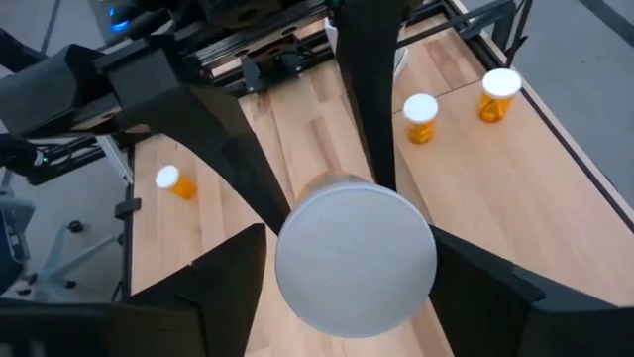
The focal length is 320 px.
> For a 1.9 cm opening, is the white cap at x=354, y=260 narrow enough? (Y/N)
N
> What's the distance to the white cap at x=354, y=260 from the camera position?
From the lens, the white cap at x=354, y=260 is about 91 mm away.
